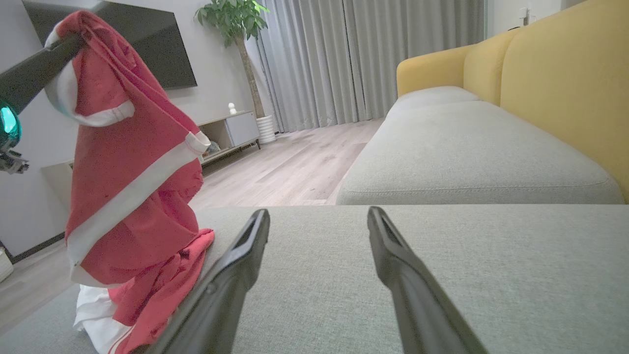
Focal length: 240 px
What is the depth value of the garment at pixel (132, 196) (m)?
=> 0.23
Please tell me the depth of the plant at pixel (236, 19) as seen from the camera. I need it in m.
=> 2.78
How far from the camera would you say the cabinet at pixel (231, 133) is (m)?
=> 2.65
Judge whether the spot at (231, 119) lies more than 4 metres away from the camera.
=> no
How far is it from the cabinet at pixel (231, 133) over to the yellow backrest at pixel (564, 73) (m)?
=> 2.60
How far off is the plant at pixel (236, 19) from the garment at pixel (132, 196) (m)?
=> 3.37
